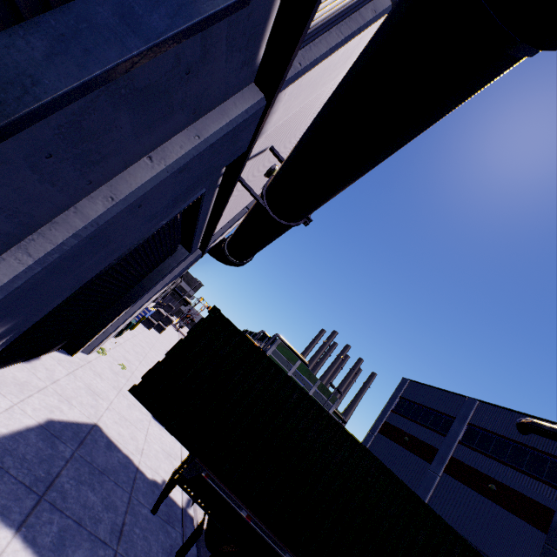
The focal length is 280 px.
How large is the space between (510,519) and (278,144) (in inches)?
1048

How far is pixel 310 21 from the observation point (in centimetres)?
205

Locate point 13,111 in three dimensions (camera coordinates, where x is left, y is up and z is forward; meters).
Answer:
(1.16, 0.73, 1.22)

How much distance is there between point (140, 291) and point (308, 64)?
7621 mm

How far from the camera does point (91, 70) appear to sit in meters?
1.34

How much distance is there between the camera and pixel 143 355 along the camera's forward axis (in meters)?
14.7

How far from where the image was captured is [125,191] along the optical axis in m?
2.29

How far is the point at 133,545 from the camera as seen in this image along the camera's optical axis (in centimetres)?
411

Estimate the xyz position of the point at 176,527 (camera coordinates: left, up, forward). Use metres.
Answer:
(1.91, -4.65, 5.20)

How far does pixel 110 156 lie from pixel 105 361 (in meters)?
9.64

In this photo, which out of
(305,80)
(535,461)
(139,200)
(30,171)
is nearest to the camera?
(30,171)

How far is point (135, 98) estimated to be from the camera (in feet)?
5.71

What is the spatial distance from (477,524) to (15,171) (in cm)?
2877

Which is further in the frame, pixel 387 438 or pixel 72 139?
pixel 387 438

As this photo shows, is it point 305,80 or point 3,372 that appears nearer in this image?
point 305,80

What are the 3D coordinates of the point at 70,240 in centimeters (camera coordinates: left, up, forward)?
(160, 29, 214)

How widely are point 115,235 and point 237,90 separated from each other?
1809mm

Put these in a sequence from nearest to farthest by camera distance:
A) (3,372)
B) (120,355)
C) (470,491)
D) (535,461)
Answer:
(3,372) → (120,355) → (535,461) → (470,491)

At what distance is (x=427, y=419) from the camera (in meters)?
27.5

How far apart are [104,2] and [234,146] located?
6.12 ft

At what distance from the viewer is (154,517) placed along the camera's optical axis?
4.97 m

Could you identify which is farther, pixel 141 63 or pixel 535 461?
pixel 535 461

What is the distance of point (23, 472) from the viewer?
12.1 ft
